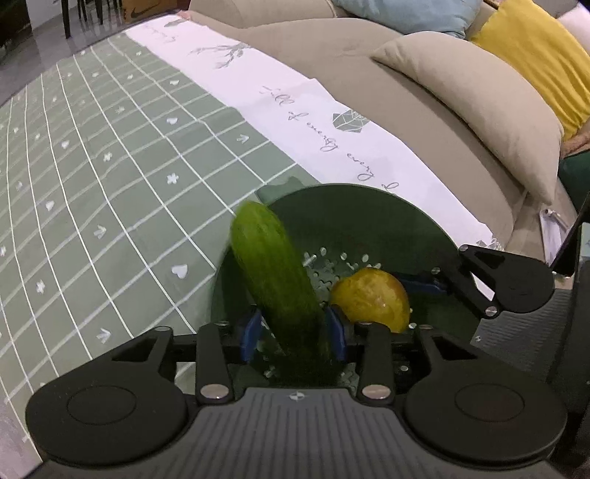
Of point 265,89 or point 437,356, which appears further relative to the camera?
point 265,89

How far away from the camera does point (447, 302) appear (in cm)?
20.0

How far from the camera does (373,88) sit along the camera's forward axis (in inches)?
16.07

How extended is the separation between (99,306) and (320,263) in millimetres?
214

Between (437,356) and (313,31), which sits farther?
(313,31)

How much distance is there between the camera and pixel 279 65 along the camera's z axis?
402mm

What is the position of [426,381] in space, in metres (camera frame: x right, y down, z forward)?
(0.034, 0.036, 0.060)

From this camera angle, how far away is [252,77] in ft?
1.226

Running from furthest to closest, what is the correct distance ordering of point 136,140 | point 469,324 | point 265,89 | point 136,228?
point 265,89, point 136,140, point 136,228, point 469,324

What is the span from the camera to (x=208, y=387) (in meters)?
0.062

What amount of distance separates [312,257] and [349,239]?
3.7cm

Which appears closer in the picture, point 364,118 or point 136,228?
point 136,228

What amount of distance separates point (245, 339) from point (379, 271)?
13.3cm

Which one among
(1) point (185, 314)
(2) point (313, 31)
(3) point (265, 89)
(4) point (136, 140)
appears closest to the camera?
(1) point (185, 314)

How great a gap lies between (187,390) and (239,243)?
143 mm

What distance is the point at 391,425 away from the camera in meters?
0.049

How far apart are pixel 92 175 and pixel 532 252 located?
651 mm

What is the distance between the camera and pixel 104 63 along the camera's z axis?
368 mm

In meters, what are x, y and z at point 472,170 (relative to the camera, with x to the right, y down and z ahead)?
(0.286, -0.122, 0.369)

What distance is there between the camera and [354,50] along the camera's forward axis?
464 millimetres

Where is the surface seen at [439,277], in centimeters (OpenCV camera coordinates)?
(10.0, 2.2, 17.4)

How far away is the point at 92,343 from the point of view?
187mm

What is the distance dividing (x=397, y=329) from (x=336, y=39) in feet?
1.968
